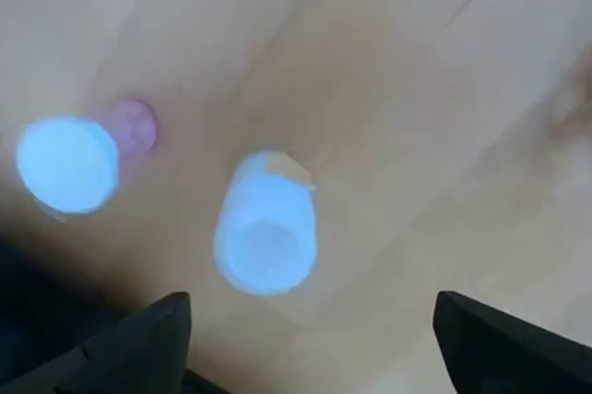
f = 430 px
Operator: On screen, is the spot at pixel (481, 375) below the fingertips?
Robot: Yes.
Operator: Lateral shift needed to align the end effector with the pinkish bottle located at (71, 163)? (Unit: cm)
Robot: Left: 6.6 centimeters.
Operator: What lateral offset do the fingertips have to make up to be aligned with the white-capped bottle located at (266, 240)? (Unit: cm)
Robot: Left: 1.2 centimeters.
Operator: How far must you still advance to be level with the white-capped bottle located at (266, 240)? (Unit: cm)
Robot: 2.4 centimeters.
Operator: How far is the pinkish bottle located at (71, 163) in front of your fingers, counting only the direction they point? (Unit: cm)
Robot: 2.4 centimeters.
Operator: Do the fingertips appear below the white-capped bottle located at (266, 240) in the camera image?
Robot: Yes.
